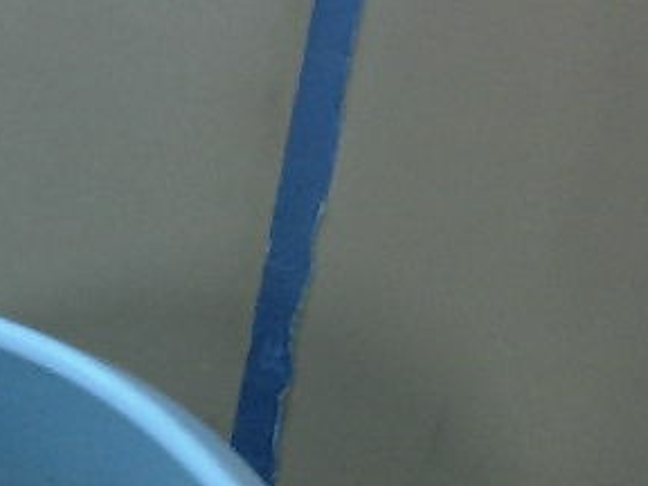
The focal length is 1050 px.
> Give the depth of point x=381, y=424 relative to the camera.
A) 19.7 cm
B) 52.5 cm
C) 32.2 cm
A
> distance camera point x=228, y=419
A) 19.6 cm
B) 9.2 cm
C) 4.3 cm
A
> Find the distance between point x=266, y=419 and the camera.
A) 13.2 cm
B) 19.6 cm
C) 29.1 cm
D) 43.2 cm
B
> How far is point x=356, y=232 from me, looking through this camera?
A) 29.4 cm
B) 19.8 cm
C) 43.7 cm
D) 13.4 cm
B
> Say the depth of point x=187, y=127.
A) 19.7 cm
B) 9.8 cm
A
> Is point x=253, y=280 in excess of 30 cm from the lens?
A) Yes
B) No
B
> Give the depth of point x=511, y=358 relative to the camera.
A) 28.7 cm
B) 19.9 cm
B
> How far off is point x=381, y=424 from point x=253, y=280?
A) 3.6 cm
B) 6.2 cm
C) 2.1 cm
A
